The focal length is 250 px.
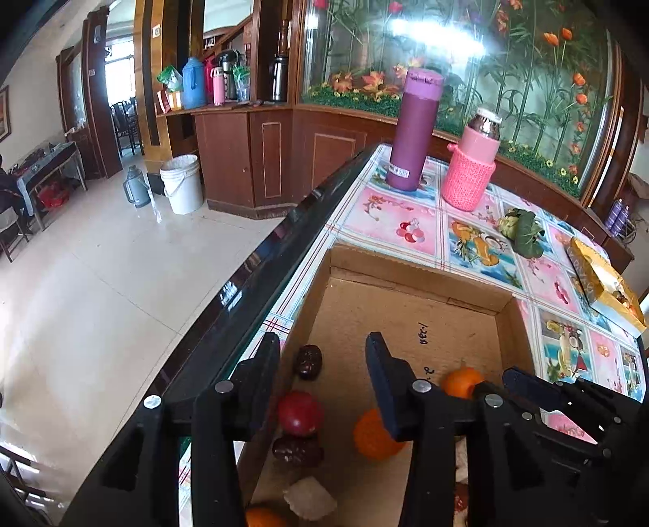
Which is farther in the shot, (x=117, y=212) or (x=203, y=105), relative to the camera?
(x=117, y=212)

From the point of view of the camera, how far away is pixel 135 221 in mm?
1529

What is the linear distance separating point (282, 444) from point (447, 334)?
0.172 meters

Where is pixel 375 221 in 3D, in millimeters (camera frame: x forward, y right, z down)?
(334, 71, -71)

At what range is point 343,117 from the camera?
1090mm

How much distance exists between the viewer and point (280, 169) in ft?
4.566

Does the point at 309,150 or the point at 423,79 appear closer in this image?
the point at 423,79

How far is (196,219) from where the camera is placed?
1.555 m

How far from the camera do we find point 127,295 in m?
1.073

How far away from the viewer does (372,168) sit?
0.445m

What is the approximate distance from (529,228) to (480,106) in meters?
1.047

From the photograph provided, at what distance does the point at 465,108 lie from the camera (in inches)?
35.62

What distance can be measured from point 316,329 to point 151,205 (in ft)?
7.032

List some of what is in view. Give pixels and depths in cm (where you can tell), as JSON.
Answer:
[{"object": "golden box", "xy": [600, 280]}, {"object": "shallow cardboard box", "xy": [409, 270], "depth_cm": 22.6}, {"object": "red fruit", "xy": [300, 413], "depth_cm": 13.4}, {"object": "dark date", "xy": [307, 362], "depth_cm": 17.2}]

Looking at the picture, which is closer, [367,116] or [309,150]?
[367,116]

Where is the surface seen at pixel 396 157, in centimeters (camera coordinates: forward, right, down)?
(38.2, 12.5, -19.9)

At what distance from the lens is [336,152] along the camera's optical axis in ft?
4.076

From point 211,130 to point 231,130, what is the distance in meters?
0.153
